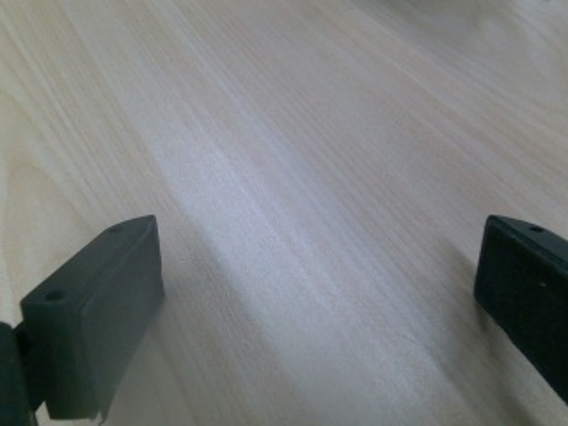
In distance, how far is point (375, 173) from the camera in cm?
12.0

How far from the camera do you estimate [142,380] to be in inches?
3.63

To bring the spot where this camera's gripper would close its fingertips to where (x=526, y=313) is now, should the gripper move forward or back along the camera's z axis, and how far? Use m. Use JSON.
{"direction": "back", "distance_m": 0.039}

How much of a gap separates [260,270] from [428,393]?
0.051 metres

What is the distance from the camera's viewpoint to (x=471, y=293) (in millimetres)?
101

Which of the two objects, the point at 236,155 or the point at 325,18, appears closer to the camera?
the point at 236,155

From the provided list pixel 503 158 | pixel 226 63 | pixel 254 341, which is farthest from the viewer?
pixel 226 63

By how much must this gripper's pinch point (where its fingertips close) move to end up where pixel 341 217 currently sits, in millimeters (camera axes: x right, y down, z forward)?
(8, -5, 0)

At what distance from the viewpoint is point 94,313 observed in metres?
0.061

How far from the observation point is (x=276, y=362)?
94 mm

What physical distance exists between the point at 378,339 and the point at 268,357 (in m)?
0.028

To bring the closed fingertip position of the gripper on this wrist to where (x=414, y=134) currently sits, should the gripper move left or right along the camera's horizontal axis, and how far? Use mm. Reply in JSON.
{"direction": "right", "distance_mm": 34}

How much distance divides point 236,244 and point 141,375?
0.040 meters

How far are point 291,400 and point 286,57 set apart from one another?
0.115 m

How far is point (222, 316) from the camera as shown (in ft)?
0.325

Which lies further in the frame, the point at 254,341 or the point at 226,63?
the point at 226,63

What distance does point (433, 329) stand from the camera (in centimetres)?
9.7

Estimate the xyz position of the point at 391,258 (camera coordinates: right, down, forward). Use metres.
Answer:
(0.030, 0.012, 0.106)

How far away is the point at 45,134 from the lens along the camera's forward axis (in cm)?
12.7

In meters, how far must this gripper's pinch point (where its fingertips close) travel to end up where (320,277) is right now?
0.014

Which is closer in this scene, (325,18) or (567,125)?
(567,125)

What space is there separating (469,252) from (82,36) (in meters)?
0.160

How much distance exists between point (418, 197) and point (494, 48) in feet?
0.253

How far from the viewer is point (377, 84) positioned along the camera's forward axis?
0.451 ft

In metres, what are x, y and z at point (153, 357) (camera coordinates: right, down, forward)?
(-0.032, 0.036, 0.095)

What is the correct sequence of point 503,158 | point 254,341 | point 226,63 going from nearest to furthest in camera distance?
1. point 254,341
2. point 503,158
3. point 226,63

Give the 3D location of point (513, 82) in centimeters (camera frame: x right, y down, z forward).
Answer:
(8.3, -4.7, 13.7)
